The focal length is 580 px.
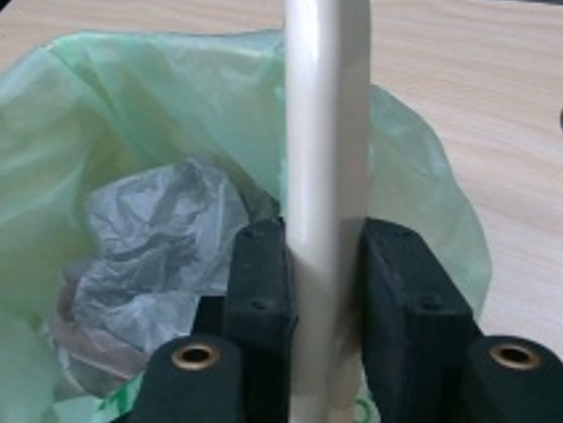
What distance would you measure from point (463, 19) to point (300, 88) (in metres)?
0.337

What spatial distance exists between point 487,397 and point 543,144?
0.950 feet

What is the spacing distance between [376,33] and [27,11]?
0.352 meters

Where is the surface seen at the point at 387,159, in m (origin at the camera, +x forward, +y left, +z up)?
(0.184, -0.034, 0.016)

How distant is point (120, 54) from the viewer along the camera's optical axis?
23.5 cm

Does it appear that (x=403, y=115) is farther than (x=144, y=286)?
No

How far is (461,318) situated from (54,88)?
0.214m

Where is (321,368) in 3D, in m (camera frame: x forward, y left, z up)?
(0.094, -0.007, -0.026)

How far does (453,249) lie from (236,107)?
9.3 centimetres

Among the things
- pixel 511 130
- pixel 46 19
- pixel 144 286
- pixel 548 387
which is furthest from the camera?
pixel 46 19

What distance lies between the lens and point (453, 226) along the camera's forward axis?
203mm

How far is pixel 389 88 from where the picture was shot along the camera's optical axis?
37.3 cm

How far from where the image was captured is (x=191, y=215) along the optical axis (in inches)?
9.44

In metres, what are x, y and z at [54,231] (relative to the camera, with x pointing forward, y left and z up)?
(0.247, 0.099, -0.009)

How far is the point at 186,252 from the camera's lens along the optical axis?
23.5 cm

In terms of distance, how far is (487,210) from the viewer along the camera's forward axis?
308 millimetres

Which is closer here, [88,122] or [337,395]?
[337,395]

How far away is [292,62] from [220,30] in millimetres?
384

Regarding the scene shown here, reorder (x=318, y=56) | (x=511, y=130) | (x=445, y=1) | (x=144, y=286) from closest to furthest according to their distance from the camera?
(x=318, y=56)
(x=144, y=286)
(x=511, y=130)
(x=445, y=1)

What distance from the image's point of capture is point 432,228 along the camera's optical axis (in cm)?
19.7

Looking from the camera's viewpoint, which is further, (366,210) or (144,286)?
(144,286)

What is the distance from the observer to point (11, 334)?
227 millimetres

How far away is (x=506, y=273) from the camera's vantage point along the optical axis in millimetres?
286
